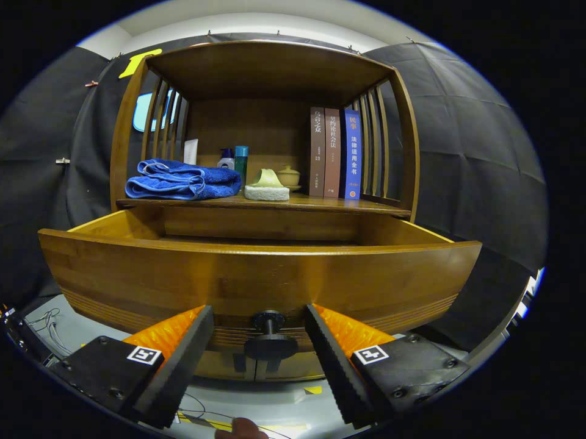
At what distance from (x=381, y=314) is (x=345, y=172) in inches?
14.85

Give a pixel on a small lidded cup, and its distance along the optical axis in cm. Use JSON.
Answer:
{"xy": [288, 177], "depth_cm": 51.5}

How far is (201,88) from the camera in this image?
41.3 cm

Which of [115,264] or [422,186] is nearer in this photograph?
[115,264]

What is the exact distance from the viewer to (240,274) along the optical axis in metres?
0.12

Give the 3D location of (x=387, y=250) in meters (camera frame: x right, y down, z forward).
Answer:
(0.075, 0.026, 0.142)

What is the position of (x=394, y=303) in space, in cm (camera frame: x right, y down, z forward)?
(9.9, 8.8, 15.5)

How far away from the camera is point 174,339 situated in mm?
75

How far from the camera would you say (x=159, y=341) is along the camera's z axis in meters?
0.07

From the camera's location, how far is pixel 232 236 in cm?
42.8

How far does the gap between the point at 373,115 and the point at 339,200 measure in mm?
275

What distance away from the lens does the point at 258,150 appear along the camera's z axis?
0.57m

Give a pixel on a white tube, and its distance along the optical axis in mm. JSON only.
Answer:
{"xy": [190, 151], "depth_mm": 475}

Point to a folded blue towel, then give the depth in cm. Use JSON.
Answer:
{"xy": [184, 180], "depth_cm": 27.2}

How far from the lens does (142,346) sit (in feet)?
0.19

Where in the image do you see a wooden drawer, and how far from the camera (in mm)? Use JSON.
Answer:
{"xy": [257, 274], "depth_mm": 126}

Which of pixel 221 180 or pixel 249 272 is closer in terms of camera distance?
pixel 249 272

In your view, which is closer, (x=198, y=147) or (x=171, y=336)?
(x=171, y=336)

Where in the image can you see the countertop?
(342,204)

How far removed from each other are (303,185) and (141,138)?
2.759 feet

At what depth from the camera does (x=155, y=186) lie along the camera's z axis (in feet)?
0.83

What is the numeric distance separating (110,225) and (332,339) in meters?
0.32
